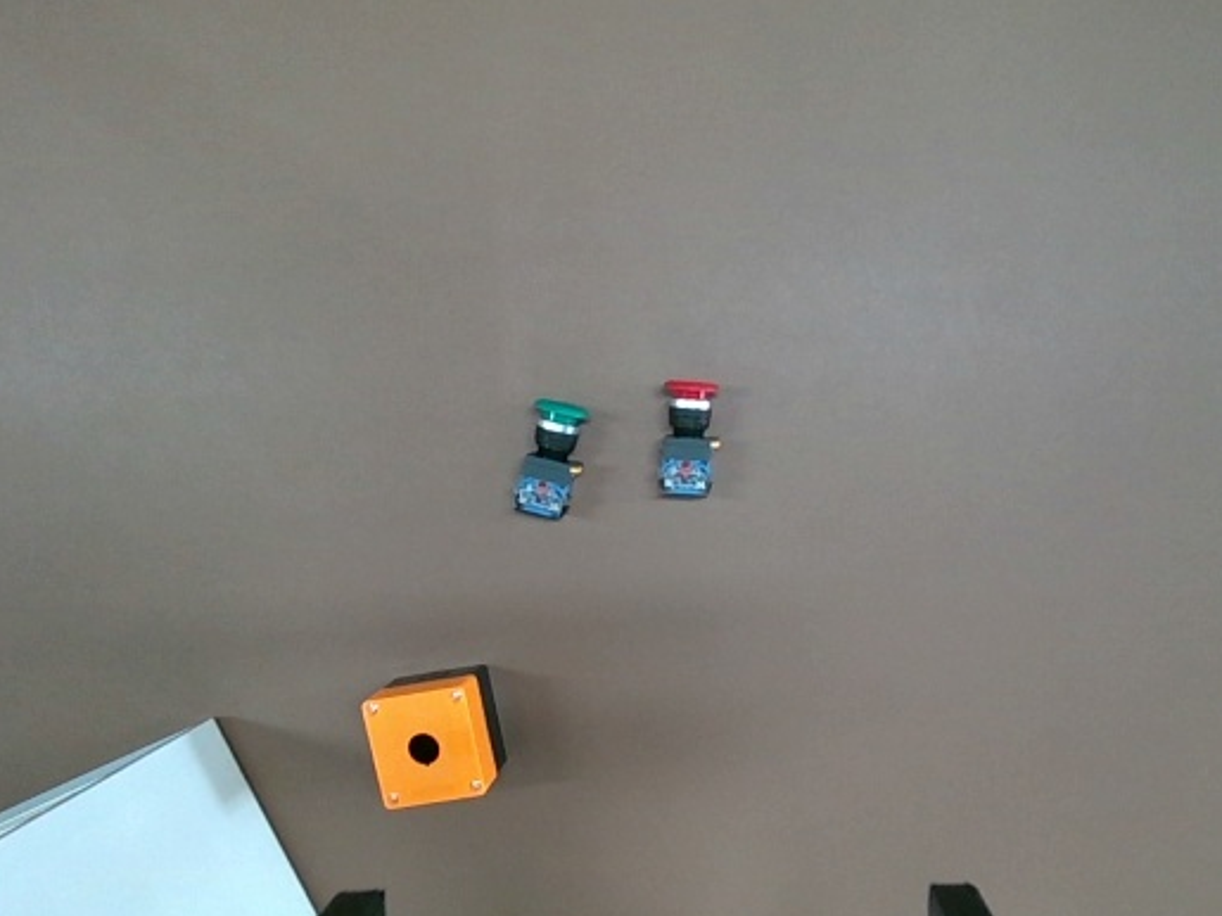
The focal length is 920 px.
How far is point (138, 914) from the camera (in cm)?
53.1
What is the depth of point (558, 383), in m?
0.645
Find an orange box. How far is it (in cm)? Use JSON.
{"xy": [433, 724], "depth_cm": 61.7}
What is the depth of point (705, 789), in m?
0.689
